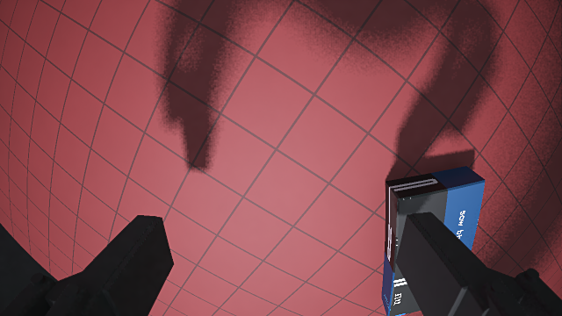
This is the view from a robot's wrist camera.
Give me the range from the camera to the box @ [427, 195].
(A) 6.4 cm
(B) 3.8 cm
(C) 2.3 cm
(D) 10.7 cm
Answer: D
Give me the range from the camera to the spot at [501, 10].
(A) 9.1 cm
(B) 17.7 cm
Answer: A
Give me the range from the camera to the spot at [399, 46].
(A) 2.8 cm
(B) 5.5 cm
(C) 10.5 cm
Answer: C
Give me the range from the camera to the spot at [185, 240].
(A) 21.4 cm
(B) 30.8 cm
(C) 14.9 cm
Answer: C
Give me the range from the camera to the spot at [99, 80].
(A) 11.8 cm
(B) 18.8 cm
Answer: A
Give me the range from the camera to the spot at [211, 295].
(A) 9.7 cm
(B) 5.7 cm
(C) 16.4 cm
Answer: C
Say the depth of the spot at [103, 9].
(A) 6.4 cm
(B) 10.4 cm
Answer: B
